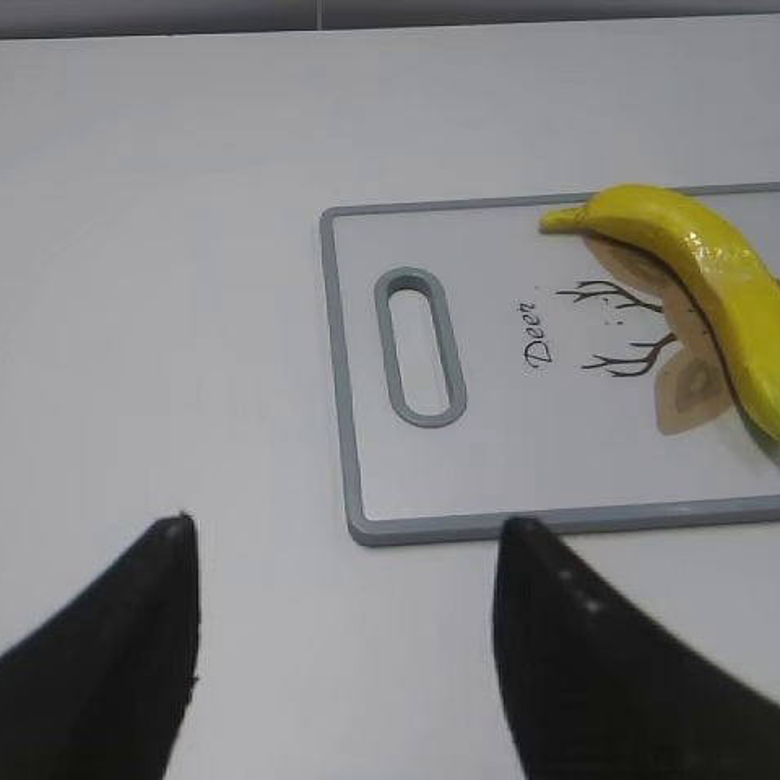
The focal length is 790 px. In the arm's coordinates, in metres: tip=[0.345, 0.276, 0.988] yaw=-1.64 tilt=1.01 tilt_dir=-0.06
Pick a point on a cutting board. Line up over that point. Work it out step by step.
Cutting board: pixel (343, 407)
Spot straight below the gripper: below the picture
Offset right in the picture ≈ 0.002 m
Offset up in the picture ≈ 0.187 m
Picture right, in the arm's axes = (cos(yaw), sin(yaw)) = (cos(-1.64), sin(-1.64)) = (-0.069, -0.998)
Picture up, in the arm's axes = (-sin(yaw), cos(yaw)) = (0.998, -0.069)
Move = offset right · picture right + offset up · picture up = 0.002 · (-0.069, -0.998) + 0.187 · (0.998, -0.069) = (0.186, -0.015) m
New position = tip + move = (0.345, 0.276) + (0.186, -0.015) = (0.531, 0.261) m
Distance to move = √(0.186² + (-0.015)²) = 0.187 m
Lined up before moving (within 0.02 m)? 0.187 ≥ 0.02, so no
